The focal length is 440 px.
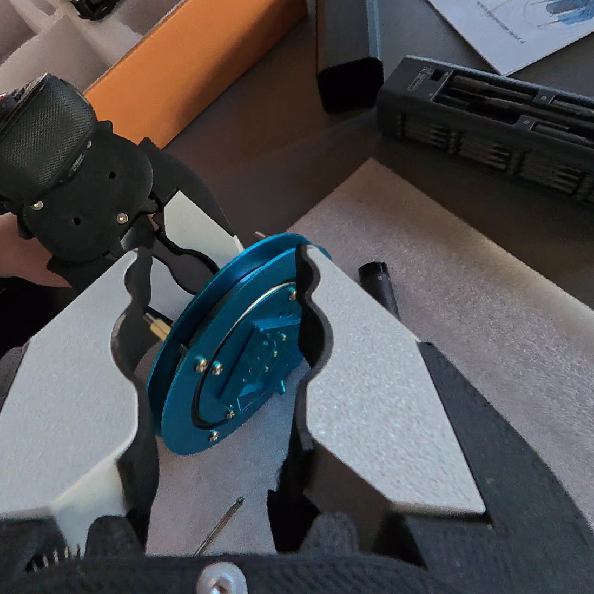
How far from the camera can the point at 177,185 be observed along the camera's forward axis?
231mm

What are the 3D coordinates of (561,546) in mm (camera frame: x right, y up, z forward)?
(34, -33, 65)

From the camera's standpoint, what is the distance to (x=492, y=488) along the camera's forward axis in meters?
0.07

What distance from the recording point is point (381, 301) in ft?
0.85

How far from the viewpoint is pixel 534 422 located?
0.24 meters

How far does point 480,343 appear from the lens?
0.835ft

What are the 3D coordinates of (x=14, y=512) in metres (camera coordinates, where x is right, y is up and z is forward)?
(-0.041, -0.031, 0.057)

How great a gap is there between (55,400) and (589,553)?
8.3 centimetres

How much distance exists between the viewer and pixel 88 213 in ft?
0.69

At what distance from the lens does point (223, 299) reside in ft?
0.56

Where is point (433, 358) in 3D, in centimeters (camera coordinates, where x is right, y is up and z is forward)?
(2.6, -1.2, 9.5)

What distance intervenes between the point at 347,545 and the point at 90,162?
0.21 metres

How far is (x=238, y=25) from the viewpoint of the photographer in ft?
1.11

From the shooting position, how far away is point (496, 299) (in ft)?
0.86
